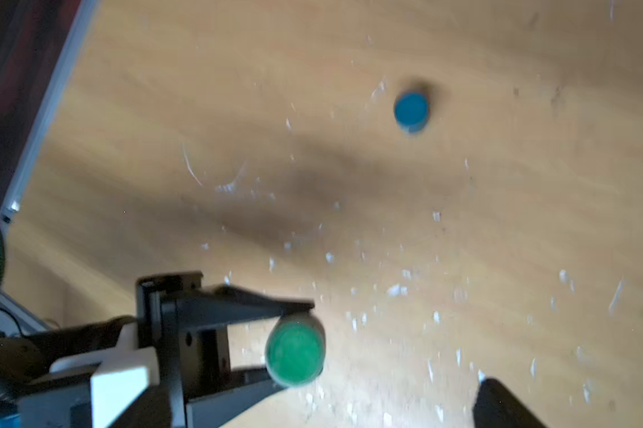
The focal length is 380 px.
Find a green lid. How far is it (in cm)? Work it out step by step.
Pixel: (295, 341)
Edge pixels: (265, 351), (324, 351)
Apparent size = 324 - 265 = 59 px
Actual size ≈ 3.2 cm
Distance = focal length * actual size / apparent size = 380 * 3.2 / 59 = 20.6 cm
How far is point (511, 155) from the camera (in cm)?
36.8
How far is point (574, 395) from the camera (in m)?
0.328
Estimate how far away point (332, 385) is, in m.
0.391
